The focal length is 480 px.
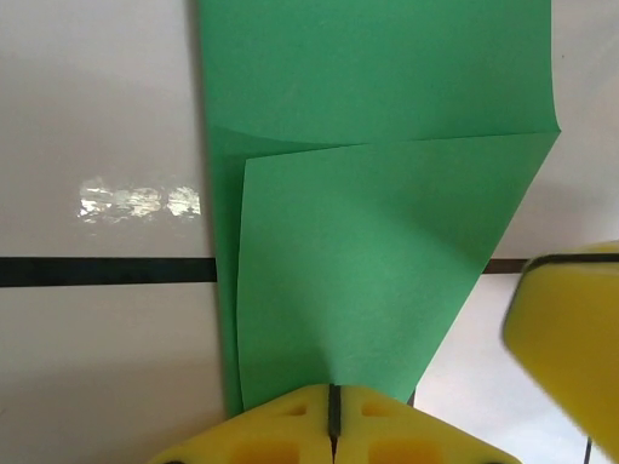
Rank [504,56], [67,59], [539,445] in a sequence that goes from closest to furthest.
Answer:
[67,59] < [504,56] < [539,445]

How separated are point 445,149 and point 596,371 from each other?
2.10 inches

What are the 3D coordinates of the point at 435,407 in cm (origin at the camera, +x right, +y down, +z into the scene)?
(3.1, 4.3, 11.6)

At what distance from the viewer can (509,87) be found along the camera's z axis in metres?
0.115

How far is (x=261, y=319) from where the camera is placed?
8.3 centimetres

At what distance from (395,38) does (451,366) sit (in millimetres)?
77

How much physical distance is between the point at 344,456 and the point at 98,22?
67 mm

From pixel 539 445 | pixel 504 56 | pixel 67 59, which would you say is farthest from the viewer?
pixel 539 445

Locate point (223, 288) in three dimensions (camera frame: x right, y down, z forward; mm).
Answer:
(-14, 9, 80)

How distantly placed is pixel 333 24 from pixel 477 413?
103mm

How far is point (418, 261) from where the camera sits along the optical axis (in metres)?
0.101

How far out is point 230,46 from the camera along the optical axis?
7.6 centimetres

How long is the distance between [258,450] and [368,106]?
62 mm

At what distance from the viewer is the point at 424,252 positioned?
0.335ft

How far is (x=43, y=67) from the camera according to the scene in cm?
6.2

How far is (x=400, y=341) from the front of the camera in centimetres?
10.1

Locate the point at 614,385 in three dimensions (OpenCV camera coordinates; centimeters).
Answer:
(4.1, 2.1, 6.2)

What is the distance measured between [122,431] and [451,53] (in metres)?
0.095

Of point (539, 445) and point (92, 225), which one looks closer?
point (92, 225)

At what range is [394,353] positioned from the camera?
0.100 m

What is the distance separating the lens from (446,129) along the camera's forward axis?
10.2 cm

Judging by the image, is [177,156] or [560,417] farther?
[560,417]

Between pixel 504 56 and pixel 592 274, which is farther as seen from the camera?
pixel 504 56
